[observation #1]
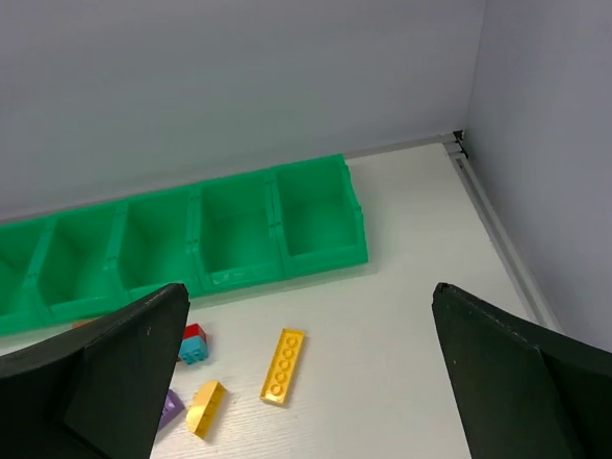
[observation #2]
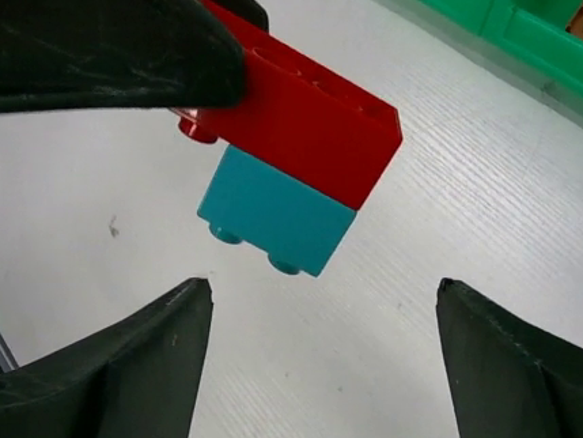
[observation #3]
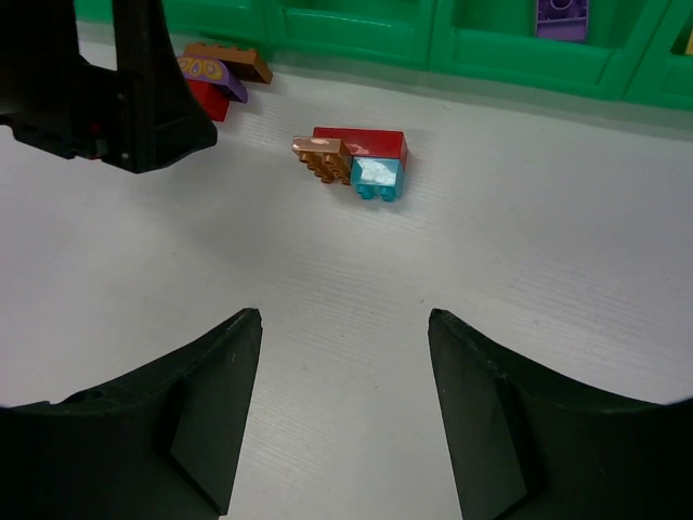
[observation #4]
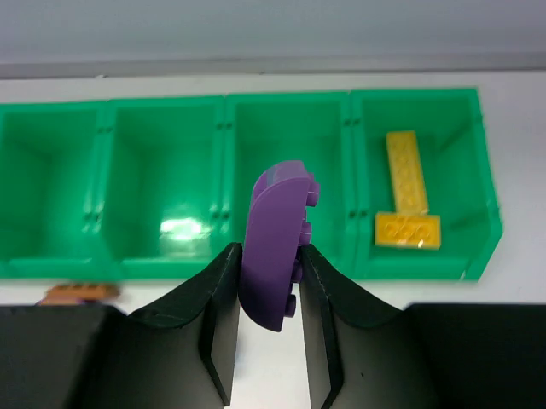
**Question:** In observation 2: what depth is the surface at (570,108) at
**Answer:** about 34.5cm

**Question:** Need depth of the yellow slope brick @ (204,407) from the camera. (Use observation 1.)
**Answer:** about 47.8cm

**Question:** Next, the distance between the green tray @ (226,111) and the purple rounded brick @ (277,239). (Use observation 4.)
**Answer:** about 23.2cm

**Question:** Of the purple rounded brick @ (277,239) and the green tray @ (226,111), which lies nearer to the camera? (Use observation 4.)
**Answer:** the purple rounded brick

